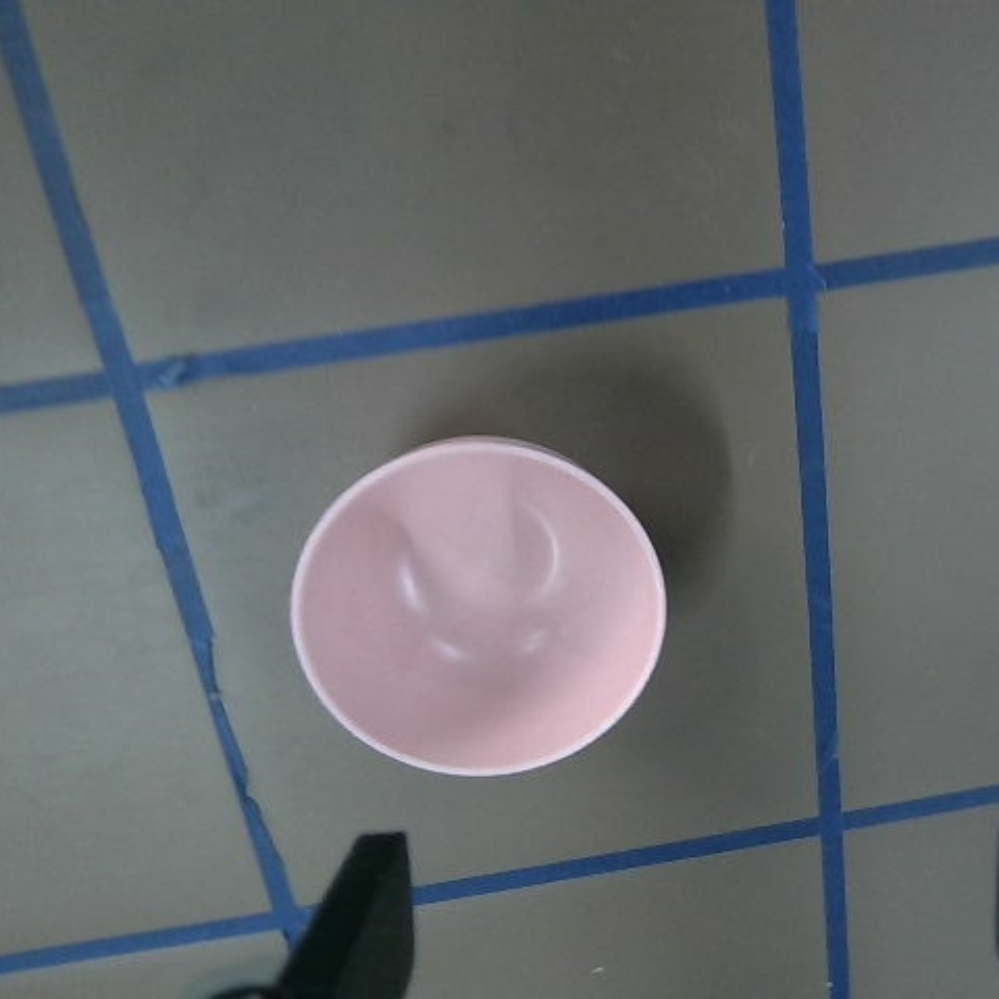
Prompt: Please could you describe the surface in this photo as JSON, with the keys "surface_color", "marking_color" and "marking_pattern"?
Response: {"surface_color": "grey-brown", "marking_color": "blue", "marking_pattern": "grid"}

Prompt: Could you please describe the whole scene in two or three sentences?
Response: An empty pink bowl sits upright on a grey-brown surface marked with a grid of blue tape. The bowl casts a soft shadow above and to its right. A dark gripper finger pokes into view at the bottom of the image.

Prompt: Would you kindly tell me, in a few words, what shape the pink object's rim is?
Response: Round, appearing slightly oval.

Prompt: Does reaching the bowl at x=475, y=606 mean moving the hand left or right?
Response: Left.

